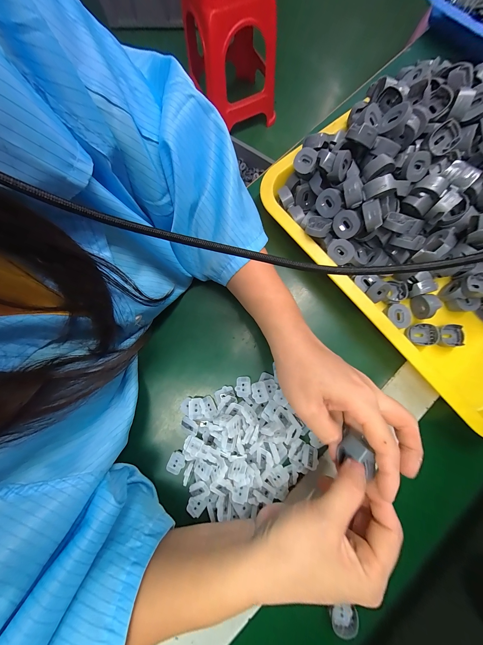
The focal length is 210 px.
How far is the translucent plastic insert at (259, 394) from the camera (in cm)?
23.2
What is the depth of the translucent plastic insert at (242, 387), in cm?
23.9
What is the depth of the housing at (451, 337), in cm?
23.9
